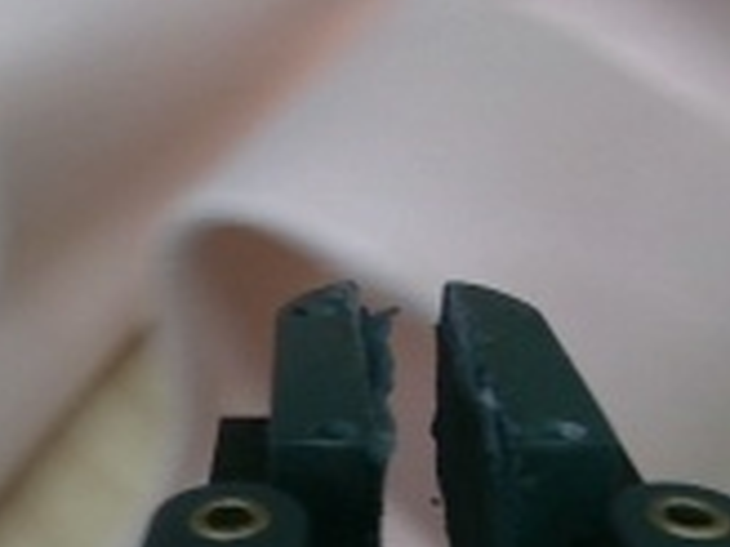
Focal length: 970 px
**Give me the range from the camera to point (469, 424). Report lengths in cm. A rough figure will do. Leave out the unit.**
8

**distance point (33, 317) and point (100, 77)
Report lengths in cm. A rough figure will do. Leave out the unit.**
5

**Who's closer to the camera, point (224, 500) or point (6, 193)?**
point (224, 500)

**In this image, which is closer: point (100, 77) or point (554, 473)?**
point (554, 473)

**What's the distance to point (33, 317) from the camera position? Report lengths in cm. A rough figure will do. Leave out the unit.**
19

